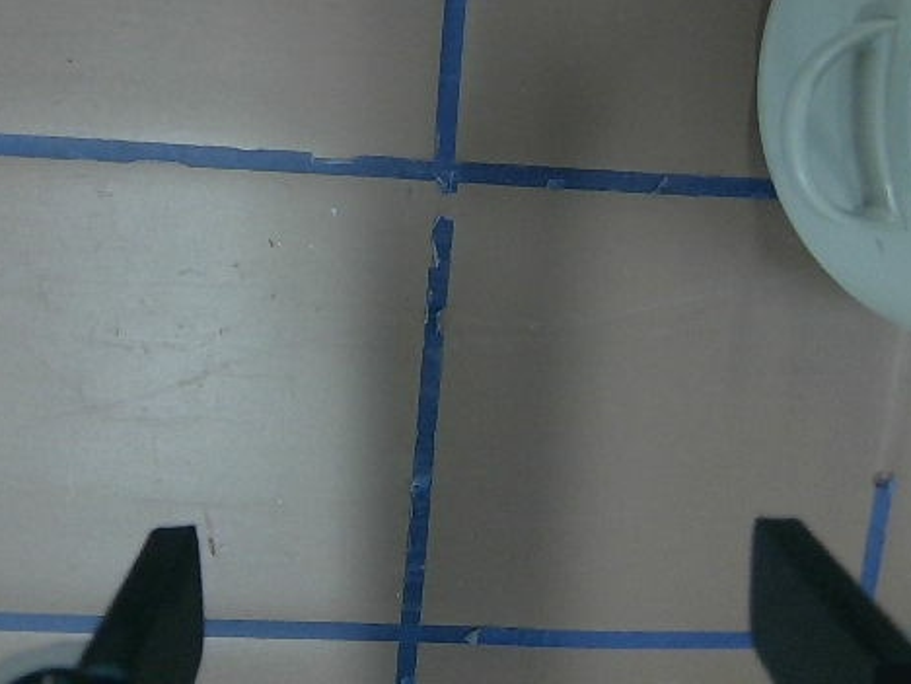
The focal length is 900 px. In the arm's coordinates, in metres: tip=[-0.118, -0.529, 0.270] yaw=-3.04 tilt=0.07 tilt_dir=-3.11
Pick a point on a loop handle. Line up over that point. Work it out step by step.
Loop handle: at (861, 121)
Where the gripper would land: (390, 273)
Error right in the image ≈ 0.160 m
Error up in the image ≈ 0.069 m
Image right, in the arm's axes = (cos(yaw), sin(yaw)) = (cos(-3.04), sin(-3.04)) = (-0.995, -0.101)
Image up, in the arm's axes = (-sin(yaw), cos(yaw)) = (0.101, -0.995)
Move = error right × image right + error up × image up = 0.160 × (-0.995, -0.101) + 0.069 × (0.101, -0.995) = (-0.152, -0.085) m
New position = tip + move = (-0.118, -0.529) + (-0.152, -0.085) = (-0.270, -0.614) m
Distance to move = √((-0.152)² + (-0.085)²) = 0.174 m
Lined up before moving (within 0.02 m)? 0.174 ≥ 0.02, so no
